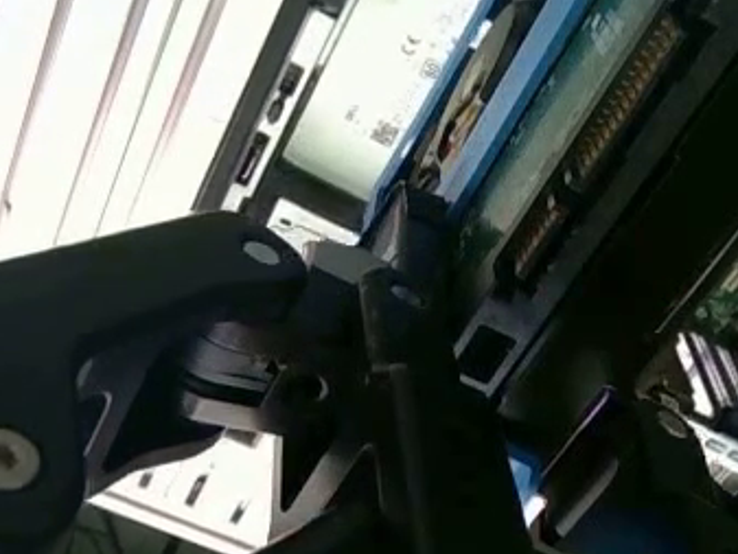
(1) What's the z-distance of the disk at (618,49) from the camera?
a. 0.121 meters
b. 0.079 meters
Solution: a
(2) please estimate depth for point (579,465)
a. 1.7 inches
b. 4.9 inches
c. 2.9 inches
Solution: b
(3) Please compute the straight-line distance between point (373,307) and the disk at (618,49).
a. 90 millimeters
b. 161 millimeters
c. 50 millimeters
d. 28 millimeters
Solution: c
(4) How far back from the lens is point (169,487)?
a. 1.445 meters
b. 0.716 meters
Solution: b
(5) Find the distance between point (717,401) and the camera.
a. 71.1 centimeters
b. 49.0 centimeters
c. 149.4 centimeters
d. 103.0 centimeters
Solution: b
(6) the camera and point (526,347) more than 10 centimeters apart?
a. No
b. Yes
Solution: b
